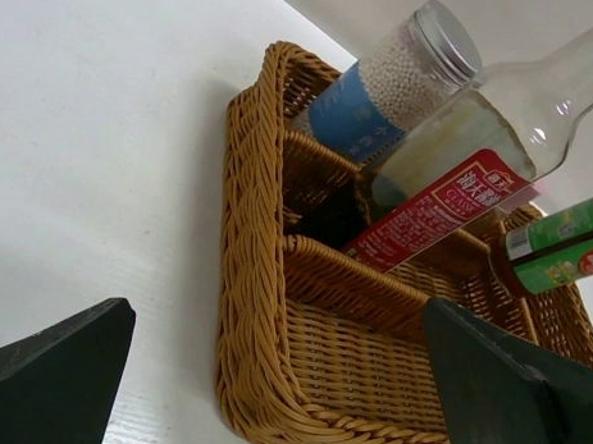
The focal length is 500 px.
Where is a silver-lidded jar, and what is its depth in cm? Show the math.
Position in the image: (391, 82)
Opposite edges: (326, 145), (462, 28)
Apparent size = sqrt((462 - 326)^2 + (145 - 28)^2) = 179 px
Real size: about 11.5 cm
Distance = focal length * real size / apparent size = 500 * 11.5 / 179 = 32.1 cm
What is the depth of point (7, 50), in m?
0.29
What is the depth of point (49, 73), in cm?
30.1
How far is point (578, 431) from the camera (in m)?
0.07
